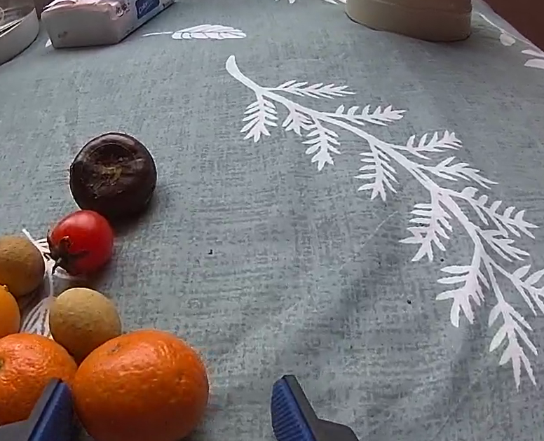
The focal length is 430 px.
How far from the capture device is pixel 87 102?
28.0 cm

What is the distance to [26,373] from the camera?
10.5cm

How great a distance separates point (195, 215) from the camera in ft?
0.62

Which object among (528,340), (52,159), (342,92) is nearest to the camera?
(528,340)

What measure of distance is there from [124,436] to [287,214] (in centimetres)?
11.6

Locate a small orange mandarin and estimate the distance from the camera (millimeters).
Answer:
(14, 384), 102 millimeters

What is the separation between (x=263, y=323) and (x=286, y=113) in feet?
0.45

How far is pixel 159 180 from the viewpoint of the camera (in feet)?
0.69

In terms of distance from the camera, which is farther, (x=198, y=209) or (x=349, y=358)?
(x=198, y=209)

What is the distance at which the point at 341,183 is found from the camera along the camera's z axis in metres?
0.20

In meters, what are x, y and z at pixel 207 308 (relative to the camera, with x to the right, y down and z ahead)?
(-0.023, 0.032, 0.156)

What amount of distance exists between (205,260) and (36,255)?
0.07 m

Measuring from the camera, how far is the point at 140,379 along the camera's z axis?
0.10 meters

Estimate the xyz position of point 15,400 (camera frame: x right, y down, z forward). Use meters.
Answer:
(-0.072, 0.051, 0.100)

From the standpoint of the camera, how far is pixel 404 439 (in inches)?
4.62

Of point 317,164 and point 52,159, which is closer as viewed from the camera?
point 317,164

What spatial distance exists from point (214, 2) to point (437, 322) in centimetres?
41.7

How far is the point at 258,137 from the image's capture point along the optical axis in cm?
23.0
